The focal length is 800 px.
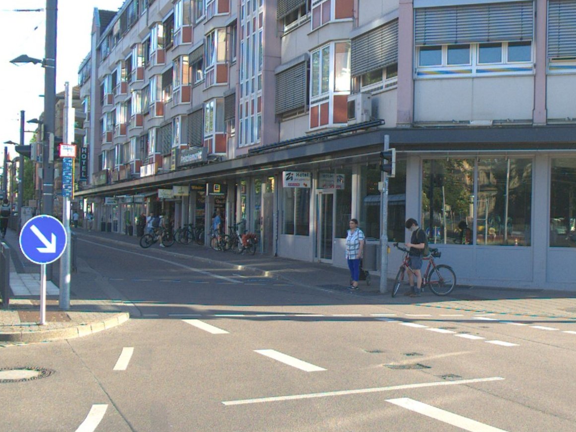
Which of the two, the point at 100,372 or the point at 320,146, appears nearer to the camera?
the point at 100,372

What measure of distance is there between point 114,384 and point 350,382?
2.17 meters

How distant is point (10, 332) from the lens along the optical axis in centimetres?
989

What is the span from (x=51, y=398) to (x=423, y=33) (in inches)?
589

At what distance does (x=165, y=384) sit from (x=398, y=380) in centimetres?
222

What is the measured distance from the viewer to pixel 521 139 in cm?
1835

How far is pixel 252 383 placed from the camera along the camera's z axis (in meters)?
7.52

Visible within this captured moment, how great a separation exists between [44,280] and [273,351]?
1035 cm

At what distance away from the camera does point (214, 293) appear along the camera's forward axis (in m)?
16.5

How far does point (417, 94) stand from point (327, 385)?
13289 millimetres

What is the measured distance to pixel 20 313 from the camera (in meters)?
11.1

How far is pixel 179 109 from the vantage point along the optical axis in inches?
1696

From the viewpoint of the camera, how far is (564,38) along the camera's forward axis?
18.2 metres

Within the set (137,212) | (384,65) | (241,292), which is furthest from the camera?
(137,212)

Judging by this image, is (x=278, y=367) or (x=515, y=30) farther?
(x=515, y=30)

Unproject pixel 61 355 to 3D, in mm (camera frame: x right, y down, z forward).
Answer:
(-2422, 1429, 8819)

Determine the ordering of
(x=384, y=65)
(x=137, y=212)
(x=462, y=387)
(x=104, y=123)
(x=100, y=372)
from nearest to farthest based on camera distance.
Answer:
(x=462, y=387)
(x=100, y=372)
(x=384, y=65)
(x=137, y=212)
(x=104, y=123)

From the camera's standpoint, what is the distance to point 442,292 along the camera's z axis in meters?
17.6

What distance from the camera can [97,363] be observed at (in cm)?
841

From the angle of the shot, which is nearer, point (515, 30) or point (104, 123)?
point (515, 30)

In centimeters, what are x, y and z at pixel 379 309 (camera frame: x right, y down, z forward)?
(164, 160, 1432)

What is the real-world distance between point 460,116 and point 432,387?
12.9 metres

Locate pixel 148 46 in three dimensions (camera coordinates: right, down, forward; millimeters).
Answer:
(-9378, -10915, 54990)
